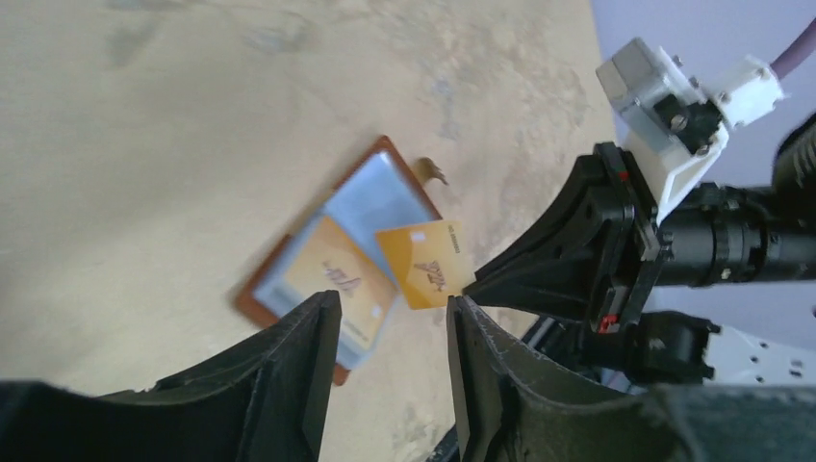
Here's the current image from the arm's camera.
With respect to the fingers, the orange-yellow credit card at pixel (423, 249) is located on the right.
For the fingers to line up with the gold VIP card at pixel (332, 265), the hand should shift forty-six millimetres to the left.
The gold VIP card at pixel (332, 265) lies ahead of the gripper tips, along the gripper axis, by eighty-seven millimetres.
